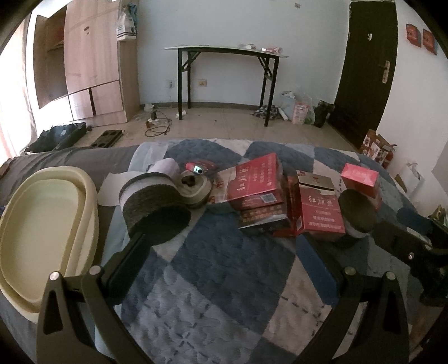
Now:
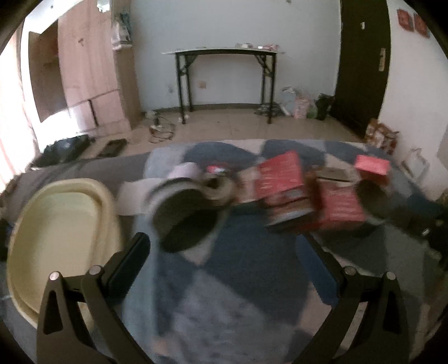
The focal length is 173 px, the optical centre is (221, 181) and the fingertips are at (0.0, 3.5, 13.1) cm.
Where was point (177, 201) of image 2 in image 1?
[150, 196]
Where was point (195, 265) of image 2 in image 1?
[163, 261]
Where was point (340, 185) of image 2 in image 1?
[323, 193]
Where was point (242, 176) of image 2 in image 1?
[221, 176]
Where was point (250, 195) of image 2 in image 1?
[226, 195]
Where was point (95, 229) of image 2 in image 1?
[76, 218]
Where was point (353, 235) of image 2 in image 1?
[332, 247]
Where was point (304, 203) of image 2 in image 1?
[278, 208]
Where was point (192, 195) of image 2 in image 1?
[166, 191]
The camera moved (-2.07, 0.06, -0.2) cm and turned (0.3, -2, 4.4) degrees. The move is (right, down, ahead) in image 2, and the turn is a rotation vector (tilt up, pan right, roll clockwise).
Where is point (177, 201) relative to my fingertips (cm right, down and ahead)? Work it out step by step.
In image 1: (150, 196)
Lens distortion: too large to triangulate
Depth by eye ~ 15.1 cm
Right of the camera ~ -4.0 cm
Down from the camera ~ 1.8 cm
Offset = (right, down, depth) - fingertips = (-4.0, 1.8, 15.1) - (0.0, 3.5, 13.1) = (-4.0, -1.7, 2.0) cm
If I closed now, would that point be between the fingertips? no
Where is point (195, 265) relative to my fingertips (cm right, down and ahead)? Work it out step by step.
In image 1: (163, 261)
Lens distortion: too large to triangulate
Depth by eye ~ 16.7 cm
Right of the camera ~ -2.8 cm
Down from the camera ~ 9.0 cm
Offset = (right, down, depth) - fingertips = (-2.8, 9.0, 16.7) - (0.0, 3.5, 13.1) = (-2.8, 5.5, 3.6) cm
If I closed now, would that point be between the fingertips? no
